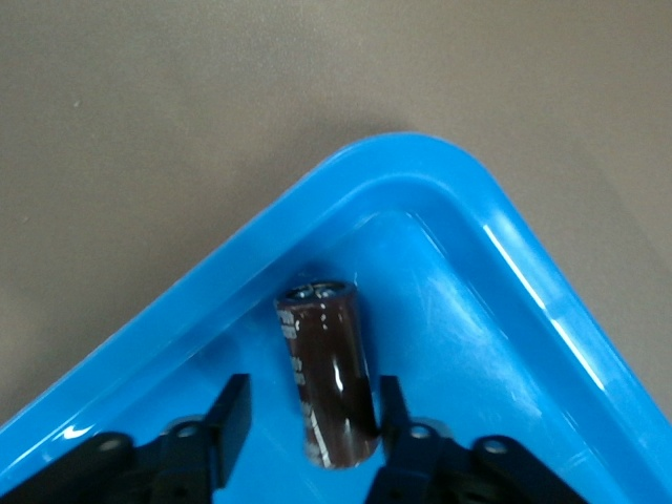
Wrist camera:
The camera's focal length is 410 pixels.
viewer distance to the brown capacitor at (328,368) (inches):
5.2
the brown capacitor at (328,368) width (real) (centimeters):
2.3
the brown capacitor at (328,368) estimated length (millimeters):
64
